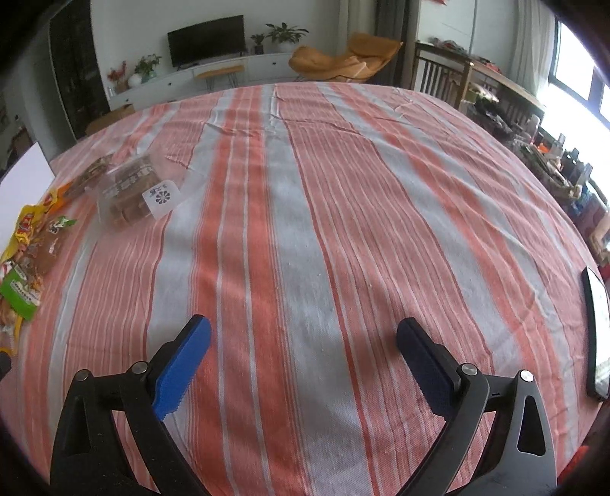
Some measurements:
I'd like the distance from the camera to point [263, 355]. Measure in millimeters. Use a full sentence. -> The camera sees point [263, 355] at a depth of 103 millimeters.
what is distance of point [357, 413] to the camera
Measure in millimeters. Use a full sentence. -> Looking through the camera, point [357, 413] is about 86 millimeters away.
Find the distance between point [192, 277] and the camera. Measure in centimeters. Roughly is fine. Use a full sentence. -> The estimated depth of point [192, 277] from the camera is 13 centimeters.
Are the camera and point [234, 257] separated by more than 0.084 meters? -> Yes.
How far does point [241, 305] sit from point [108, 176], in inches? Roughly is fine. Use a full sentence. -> Point [108, 176] and point [241, 305] are 9 inches apart.
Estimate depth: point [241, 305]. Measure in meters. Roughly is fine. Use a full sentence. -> Point [241, 305] lies at roughly 0.12 meters from the camera.
